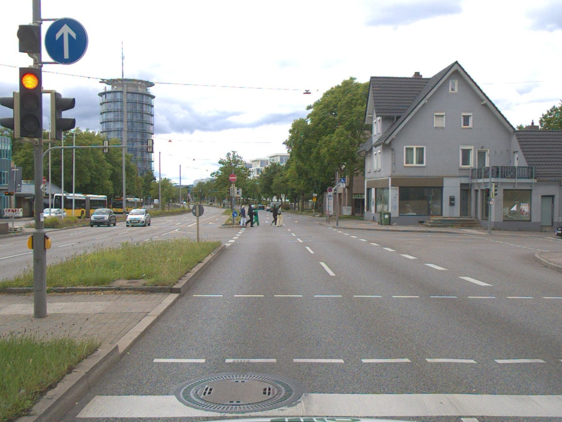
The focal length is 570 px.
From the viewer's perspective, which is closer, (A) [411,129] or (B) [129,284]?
(B) [129,284]

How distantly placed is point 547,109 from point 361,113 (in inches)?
695

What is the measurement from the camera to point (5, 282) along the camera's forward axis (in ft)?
37.6

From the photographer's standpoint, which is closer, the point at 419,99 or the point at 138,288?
the point at 138,288

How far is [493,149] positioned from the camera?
144 feet

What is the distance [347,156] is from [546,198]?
24.2 m

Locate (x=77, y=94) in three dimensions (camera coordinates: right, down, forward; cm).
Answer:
(-274, -150, 766)

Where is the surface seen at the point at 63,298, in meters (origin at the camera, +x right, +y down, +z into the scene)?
(-3.57, 1.37, 9.37)

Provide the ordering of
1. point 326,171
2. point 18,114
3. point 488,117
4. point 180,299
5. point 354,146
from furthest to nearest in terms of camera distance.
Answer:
point 326,171 > point 354,146 > point 488,117 > point 180,299 > point 18,114

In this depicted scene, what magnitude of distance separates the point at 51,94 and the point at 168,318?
3.28m

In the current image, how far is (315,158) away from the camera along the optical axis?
6121 centimetres

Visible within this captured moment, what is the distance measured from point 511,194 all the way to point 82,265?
3949cm

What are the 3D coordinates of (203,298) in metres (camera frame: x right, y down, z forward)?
(-1.30, 1.40, 9.58)

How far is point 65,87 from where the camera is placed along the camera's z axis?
7648 mm

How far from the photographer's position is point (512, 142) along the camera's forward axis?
1724 inches

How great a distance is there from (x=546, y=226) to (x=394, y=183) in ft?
36.7

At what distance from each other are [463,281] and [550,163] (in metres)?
33.0

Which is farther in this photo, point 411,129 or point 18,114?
point 411,129

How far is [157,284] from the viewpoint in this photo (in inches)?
390

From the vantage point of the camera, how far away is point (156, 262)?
11.0 metres

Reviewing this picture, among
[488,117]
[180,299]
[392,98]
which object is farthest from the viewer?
[392,98]

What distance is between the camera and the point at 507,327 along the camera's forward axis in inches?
293

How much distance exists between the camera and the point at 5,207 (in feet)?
211
